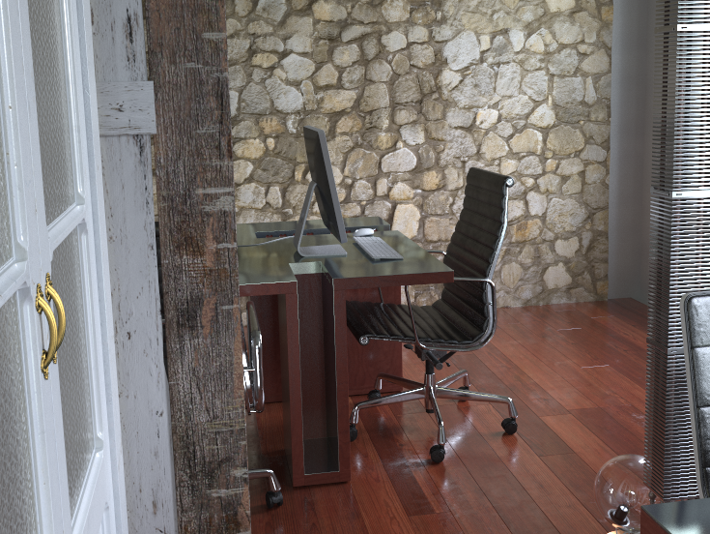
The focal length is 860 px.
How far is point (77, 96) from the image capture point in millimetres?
1467

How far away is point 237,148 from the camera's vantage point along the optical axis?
480 centimetres

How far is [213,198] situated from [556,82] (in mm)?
3553

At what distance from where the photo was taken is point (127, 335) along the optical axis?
2.03m

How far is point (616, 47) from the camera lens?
5101 millimetres

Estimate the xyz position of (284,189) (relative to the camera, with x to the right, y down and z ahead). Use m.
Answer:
(-0.41, -0.45, 4.90)

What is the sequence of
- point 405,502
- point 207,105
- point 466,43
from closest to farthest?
point 207,105, point 405,502, point 466,43

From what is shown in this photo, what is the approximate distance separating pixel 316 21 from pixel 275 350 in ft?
6.57

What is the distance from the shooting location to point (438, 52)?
490 cm

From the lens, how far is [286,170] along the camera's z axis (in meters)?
4.88

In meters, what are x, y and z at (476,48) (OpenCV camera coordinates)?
(0.71, -1.27, 4.93)

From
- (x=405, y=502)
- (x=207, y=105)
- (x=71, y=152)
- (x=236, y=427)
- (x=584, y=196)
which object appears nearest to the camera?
(x=71, y=152)

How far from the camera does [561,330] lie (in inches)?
188

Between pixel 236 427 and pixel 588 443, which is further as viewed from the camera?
pixel 588 443

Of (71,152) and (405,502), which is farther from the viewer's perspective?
(405,502)

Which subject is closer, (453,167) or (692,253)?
(692,253)

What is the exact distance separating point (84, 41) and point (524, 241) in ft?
13.2

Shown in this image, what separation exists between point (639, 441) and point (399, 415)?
3.14ft

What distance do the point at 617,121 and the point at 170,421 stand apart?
155 inches

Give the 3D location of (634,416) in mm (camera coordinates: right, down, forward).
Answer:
(1146, 610, 3560)

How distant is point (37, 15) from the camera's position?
1213mm

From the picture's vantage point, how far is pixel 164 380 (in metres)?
2.07

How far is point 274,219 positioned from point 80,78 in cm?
342
